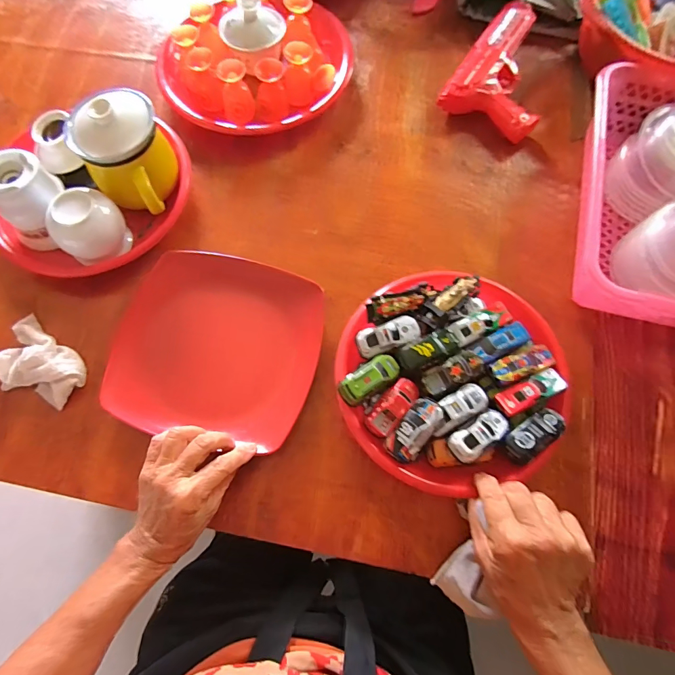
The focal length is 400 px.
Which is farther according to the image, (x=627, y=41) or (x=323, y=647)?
(x=627, y=41)

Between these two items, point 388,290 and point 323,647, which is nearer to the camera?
point 323,647

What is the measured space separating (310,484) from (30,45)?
748 mm

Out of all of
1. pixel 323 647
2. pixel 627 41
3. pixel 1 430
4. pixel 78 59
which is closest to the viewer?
pixel 323 647

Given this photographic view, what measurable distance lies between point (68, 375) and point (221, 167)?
303mm

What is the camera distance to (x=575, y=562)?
298mm

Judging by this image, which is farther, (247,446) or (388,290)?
(388,290)

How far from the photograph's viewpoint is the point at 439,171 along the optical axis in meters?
0.530

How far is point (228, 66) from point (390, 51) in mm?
246

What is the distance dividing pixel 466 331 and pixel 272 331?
0.674ft

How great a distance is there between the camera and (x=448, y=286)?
1.435 ft

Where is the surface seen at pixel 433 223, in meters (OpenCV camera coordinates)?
(0.116, -0.138, 0.506)

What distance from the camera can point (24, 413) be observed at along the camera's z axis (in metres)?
0.400

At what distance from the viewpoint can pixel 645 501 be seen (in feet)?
1.284

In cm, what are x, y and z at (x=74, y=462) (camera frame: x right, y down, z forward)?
(-26.7, 12.7, 38.2)

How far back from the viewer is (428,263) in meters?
0.485

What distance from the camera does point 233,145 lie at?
0.521m

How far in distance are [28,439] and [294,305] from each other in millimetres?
309

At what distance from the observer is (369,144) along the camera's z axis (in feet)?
1.775

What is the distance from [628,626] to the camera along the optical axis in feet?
1.146

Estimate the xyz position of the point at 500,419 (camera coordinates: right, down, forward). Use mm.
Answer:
(154, 79, 383)

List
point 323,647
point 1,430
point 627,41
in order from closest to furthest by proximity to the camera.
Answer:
point 323,647 < point 1,430 < point 627,41

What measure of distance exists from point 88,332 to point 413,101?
0.512m
